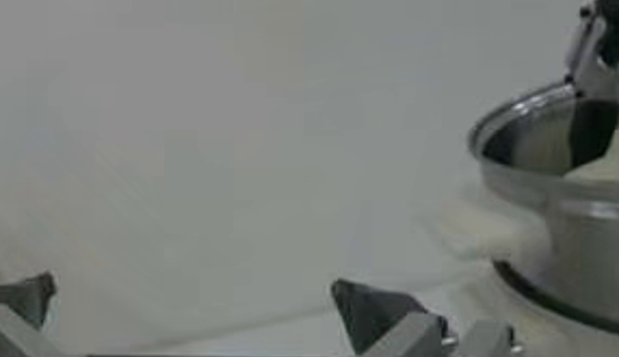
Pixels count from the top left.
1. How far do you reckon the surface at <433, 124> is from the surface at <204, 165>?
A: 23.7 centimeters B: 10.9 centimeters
A
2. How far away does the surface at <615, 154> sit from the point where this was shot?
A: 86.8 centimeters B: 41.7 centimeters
B
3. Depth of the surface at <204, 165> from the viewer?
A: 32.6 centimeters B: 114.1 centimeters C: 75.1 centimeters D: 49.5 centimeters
C
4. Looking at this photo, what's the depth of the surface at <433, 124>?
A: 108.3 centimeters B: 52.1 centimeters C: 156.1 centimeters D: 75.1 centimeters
D
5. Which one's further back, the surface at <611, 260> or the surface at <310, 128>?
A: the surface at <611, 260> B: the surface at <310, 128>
B
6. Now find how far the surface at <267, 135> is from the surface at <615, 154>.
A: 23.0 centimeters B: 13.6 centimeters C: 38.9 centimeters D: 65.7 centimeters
C
